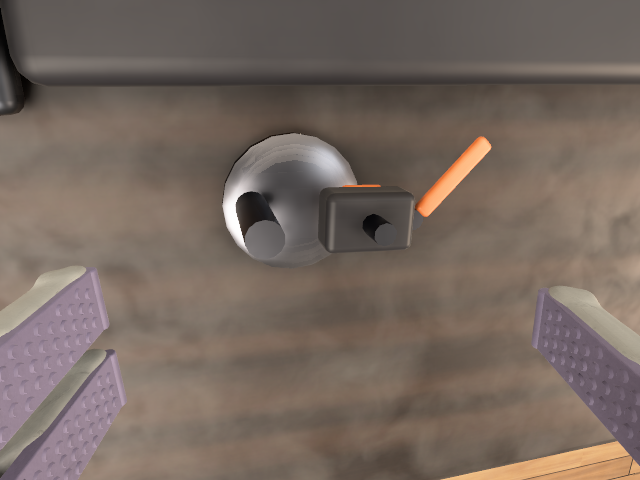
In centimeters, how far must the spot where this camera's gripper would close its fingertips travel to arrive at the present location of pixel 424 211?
10.0

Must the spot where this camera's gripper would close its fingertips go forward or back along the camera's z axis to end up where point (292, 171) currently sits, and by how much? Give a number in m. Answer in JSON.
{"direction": "forward", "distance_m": 0.096}

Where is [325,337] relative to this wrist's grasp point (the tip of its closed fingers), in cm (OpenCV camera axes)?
(0.2, 3.4, 14.2)

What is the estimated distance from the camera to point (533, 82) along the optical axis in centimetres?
23.6

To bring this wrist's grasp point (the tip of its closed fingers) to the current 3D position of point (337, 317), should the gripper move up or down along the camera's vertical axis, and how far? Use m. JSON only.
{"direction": "down", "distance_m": 0.021}

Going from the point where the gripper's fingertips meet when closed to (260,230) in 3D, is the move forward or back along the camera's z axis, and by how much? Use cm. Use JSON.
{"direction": "forward", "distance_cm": 4.4}

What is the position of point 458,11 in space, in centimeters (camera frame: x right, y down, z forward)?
(6.4, -10.5, 20.8)

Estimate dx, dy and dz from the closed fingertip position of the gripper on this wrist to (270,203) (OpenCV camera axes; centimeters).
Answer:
(-2.6, -4.3, 9.8)

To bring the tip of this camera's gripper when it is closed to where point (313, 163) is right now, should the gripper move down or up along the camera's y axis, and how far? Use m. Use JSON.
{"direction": "up", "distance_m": 0.063}

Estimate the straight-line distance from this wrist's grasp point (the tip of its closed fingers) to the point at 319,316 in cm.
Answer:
13.8

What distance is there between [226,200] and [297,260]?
4.9 centimetres

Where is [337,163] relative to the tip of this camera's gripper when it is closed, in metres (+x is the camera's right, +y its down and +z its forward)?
(0.008, -0.064, 0.101)

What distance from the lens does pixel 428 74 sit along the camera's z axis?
0.710 ft

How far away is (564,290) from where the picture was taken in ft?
0.40

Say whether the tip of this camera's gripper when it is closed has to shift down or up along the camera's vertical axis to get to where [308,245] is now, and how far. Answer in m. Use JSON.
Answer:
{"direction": "up", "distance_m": 0.022}

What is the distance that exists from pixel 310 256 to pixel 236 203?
49 millimetres

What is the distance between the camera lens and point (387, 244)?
0.19 meters

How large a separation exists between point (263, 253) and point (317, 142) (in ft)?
0.25

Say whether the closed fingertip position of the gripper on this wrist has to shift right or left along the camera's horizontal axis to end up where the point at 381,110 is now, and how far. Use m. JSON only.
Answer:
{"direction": "right", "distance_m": 0.031}

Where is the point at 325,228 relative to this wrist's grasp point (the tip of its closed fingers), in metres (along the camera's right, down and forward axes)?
(0.001, -0.030, 0.071)
